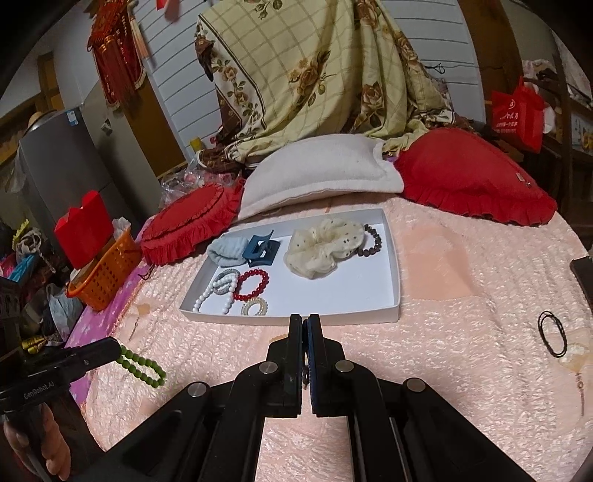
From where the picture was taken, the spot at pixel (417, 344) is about 22 centimeters away.
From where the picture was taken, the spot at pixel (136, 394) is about 26 centimeters away.
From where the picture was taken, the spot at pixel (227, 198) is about 54 centimeters away.
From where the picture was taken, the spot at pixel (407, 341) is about 23 centimeters away.
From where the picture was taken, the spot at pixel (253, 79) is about 78 centimeters away.
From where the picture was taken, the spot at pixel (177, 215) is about 54 centimeters away.
